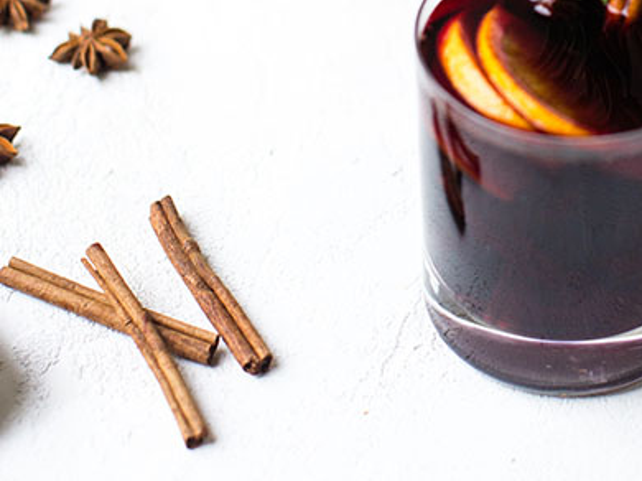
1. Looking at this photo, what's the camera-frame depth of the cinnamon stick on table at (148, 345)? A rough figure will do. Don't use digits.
sixty-seven centimetres
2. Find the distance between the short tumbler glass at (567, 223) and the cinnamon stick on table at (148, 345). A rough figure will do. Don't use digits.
thirteen centimetres
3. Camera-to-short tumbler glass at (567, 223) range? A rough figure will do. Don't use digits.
sixty-two centimetres
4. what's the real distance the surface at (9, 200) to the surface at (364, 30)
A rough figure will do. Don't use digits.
twelve centimetres
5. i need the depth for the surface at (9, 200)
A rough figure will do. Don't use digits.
seventy-two centimetres
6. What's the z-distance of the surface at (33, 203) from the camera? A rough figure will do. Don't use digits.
seventy-two centimetres
